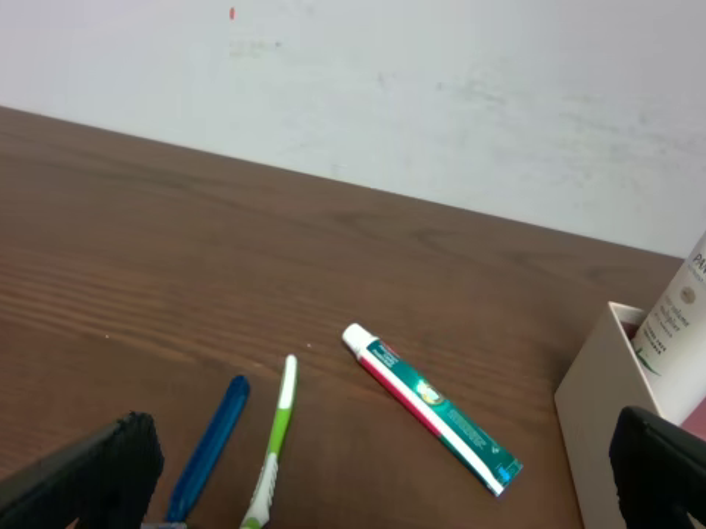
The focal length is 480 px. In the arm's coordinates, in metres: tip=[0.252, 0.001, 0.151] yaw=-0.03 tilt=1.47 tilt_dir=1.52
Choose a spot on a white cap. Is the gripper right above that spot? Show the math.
White cap: at (356, 337)
Spot straight below the gripper: below the picture
Gap right in the picture ≈ 0.020 m
Gap up in the picture ≈ 0.201 m
Picture right, in the arm's axes = (cos(yaw), sin(yaw)) = (cos(-0.03), sin(-0.03)) = (1.000, -0.030)
Picture up, in the arm's axes = (-sin(yaw), cos(yaw)) = (0.030, 1.000)
Move = gap right · picture right + gap up · picture up = 0.020 · (1.000, -0.030) + 0.201 · (0.030, 1.000) = (0.026, 0.200) m
Goal = tip + move = (0.252, 0.001) + (0.026, 0.200) = (0.278, 0.201) m
Distance to move = √(0.026² + 0.200²) = 0.202 m
Lined up (within 0.02 m)? 0.202 ≥ 0.02, so no
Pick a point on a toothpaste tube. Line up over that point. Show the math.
Toothpaste tube: at (486, 457)
Spot straight below the gripper: below the picture
Gap right in the picture ≈ 0.103 m
Gap up in the picture ≈ 0.120 m
Picture right, in the arm's axes = (cos(yaw), sin(yaw)) = (cos(-0.03), sin(-0.03)) = (1.000, -0.030)
Picture up, in the arm's axes = (-sin(yaw), cos(yaw)) = (0.030, 1.000)
Move = gap right · picture right + gap up · picture up = 0.103 · (1.000, -0.030) + 0.120 · (0.030, 1.000) = (0.107, 0.117) m
Goal = tip + move = (0.252, 0.001) + (0.107, 0.117) = (0.359, 0.118) m
Distance to move = √(0.107² + 0.117²) = 0.159 m
Lined up before moving (within 0.02 m)? 0.159 ≥ 0.02, so no
